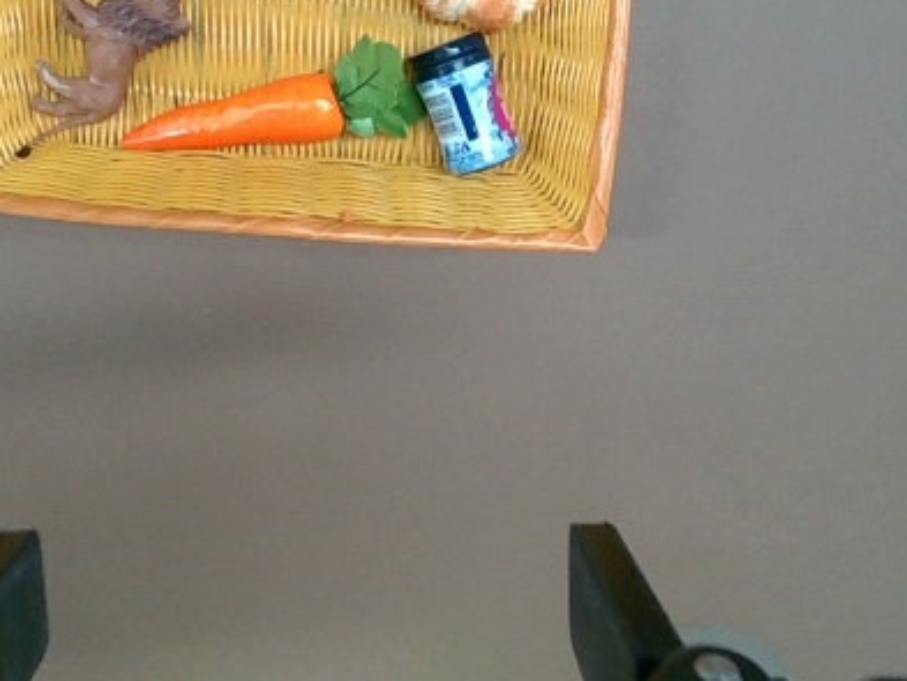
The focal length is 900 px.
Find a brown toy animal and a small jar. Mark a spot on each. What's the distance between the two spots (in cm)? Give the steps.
Brown toy animal: pixel (130, 24), depth ~ 53.8 cm
Small jar: pixel (453, 72), depth ~ 52.8 cm
Offset across the image ~ 19.6 cm
Depth offset = 53.8 - 52.8 = 1.0 cm
Straight-line distance = sqrt(offset across the image**2 + depth offset**2) = sqrt(19.6**2 + 1.0**2) = 19.6 cm
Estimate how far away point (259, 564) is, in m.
0.628
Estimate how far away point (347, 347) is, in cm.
60.0
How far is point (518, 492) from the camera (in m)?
0.621
